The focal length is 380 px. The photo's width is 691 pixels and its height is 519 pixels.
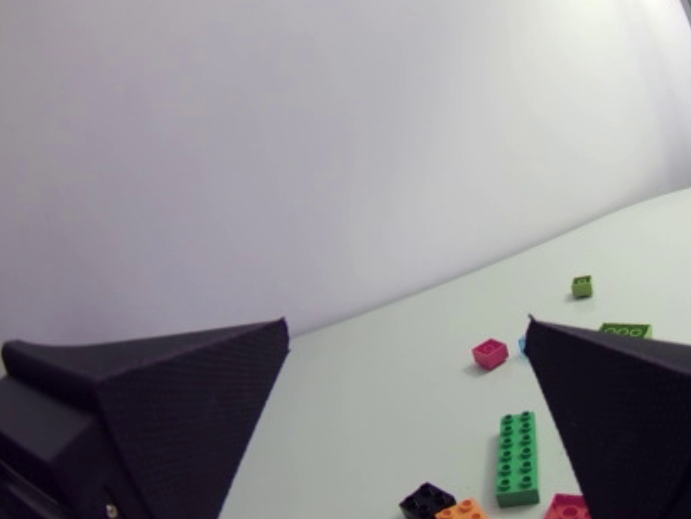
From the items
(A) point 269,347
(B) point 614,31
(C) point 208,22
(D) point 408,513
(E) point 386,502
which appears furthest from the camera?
(B) point 614,31

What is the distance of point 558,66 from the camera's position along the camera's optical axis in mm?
759

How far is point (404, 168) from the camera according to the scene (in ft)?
2.551

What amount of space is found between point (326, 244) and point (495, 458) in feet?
1.877

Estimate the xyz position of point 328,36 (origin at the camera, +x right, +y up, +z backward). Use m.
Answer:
(-0.050, 0.468, -0.717)

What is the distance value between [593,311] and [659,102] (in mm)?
868

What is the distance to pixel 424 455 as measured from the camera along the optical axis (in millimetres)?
325

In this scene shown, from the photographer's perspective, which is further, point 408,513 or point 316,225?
point 316,225

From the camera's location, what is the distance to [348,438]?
397 millimetres

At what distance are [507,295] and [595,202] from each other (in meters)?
0.467

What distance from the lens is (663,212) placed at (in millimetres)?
644

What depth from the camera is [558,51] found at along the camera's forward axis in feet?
2.470

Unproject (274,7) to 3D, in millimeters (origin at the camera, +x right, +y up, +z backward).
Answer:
(-175, 536, -696)

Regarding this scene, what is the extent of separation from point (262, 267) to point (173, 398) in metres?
0.738

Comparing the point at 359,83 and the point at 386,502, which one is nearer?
the point at 386,502

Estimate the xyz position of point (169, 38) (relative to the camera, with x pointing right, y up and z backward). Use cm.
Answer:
(-41.2, 47.1, -68.7)

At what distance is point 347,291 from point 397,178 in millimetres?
260

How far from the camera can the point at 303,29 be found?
710 millimetres

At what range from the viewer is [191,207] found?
0.756 metres

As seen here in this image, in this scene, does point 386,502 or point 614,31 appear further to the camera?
point 614,31

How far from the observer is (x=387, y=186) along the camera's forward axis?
781 millimetres

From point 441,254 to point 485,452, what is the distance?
21.88 inches

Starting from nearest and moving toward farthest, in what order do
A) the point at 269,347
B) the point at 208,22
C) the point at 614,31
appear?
the point at 269,347
the point at 208,22
the point at 614,31
